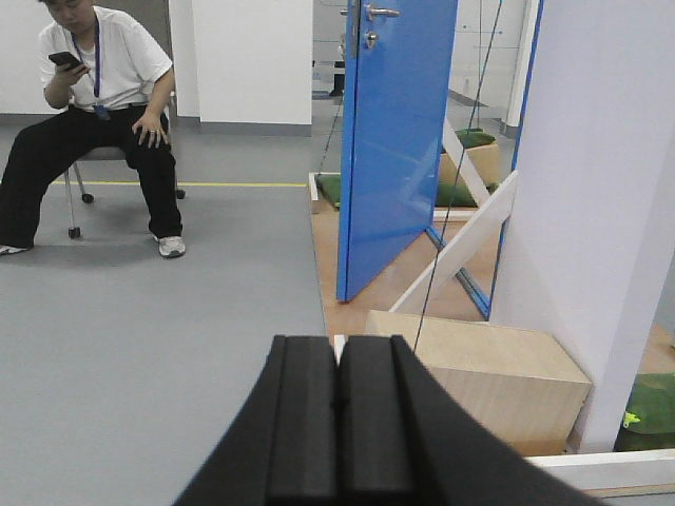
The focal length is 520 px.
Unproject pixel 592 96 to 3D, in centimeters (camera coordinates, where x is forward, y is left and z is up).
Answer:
(119.5, -58.4, 31.8)

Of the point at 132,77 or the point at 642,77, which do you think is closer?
the point at 642,77

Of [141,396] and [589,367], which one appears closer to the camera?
[589,367]

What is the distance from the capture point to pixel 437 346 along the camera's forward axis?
1209 millimetres

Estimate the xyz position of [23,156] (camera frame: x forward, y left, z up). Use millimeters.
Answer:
(2196, 1302, 332)

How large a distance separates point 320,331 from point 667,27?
1.307m

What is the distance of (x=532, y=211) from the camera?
149.9 cm

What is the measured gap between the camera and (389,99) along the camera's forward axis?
1.898m

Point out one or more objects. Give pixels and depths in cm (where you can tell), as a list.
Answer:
- white panel (601,211): 116.0 cm
- round lock (371,41): 167.1 cm
- blue door (394,148): 203.8 cm
- silver lever handle (374,12)

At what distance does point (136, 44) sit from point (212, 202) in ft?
3.434

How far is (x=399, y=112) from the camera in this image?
2007 mm

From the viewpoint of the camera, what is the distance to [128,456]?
1.289 metres

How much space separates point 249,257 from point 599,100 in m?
1.604

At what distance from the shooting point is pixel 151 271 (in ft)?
7.293

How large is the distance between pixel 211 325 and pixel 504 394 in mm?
1063

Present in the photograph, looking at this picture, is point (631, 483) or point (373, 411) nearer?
point (373, 411)

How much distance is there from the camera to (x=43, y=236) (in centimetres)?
252.4

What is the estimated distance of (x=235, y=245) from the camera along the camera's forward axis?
98.51 inches
